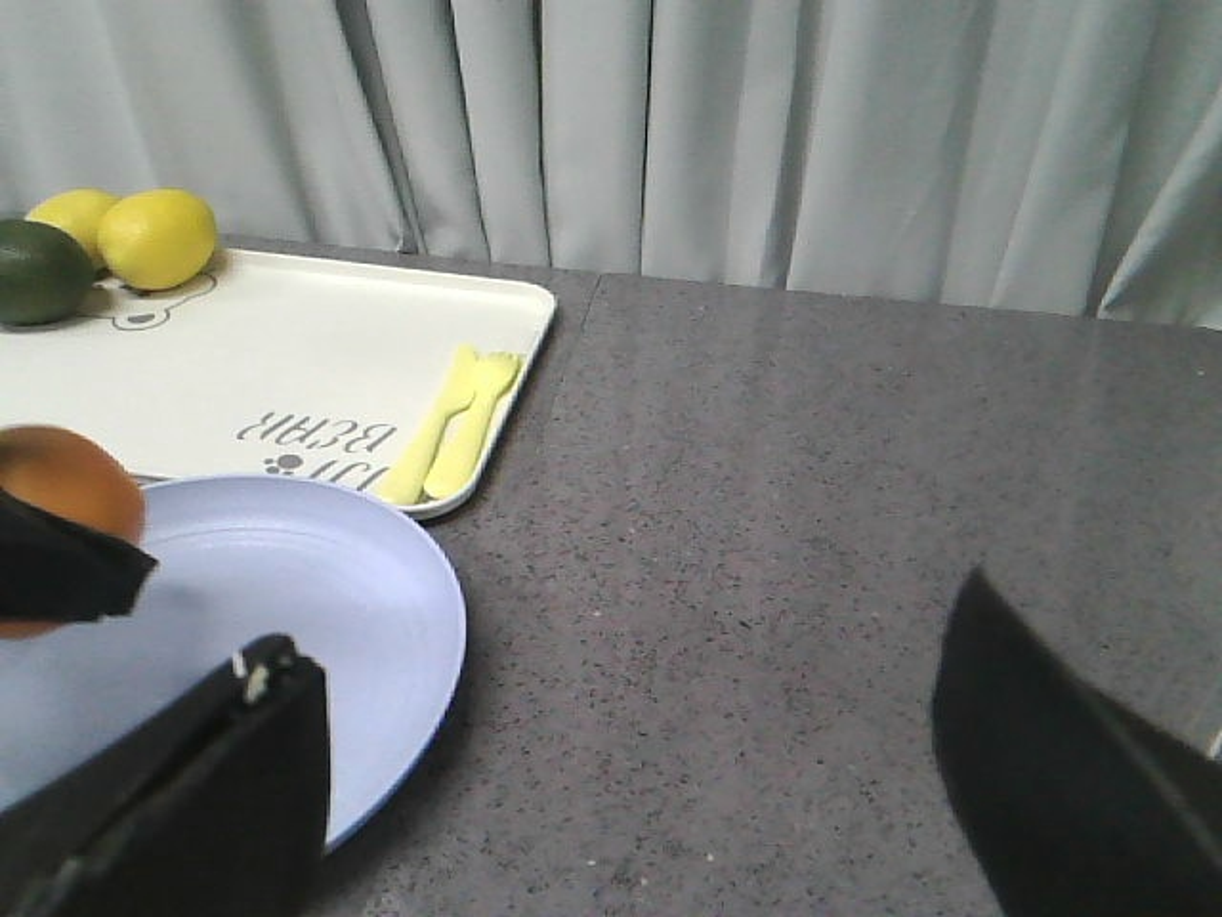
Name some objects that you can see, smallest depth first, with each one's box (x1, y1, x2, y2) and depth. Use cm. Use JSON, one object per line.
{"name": "light blue plate", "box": [0, 476, 466, 850], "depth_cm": 42.7}
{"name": "yellow plastic fork", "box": [374, 344, 479, 506], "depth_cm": 49.3}
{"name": "yellow plastic fork", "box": [424, 352, 521, 499], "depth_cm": 50.8}
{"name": "white tray", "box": [0, 250, 556, 518], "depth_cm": 59.7}
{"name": "gray curtain", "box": [0, 0, 1222, 327], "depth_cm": 63.4}
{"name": "yellow lemon", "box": [27, 187, 118, 269], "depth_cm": 64.4}
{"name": "yellow lemon", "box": [97, 187, 218, 290], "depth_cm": 64.6}

